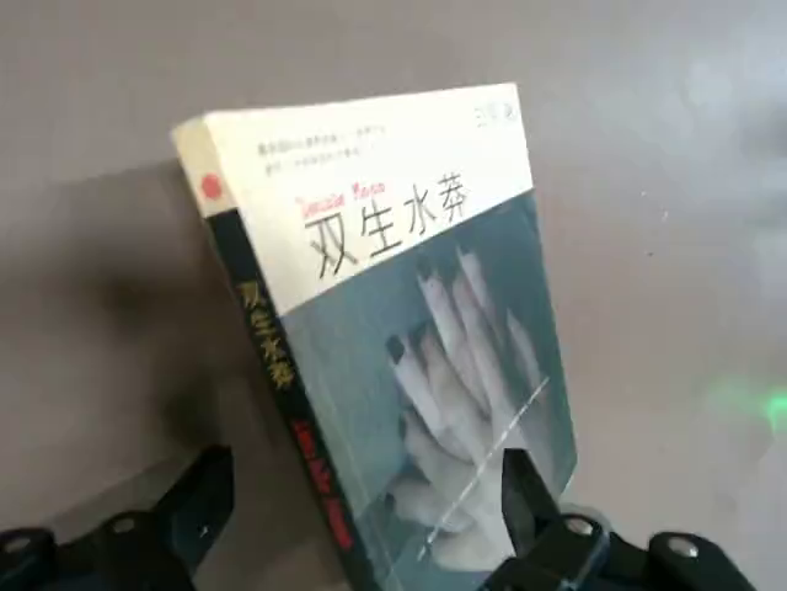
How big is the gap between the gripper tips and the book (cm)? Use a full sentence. The distance from the fingertips to the book is 7.5 centimeters.
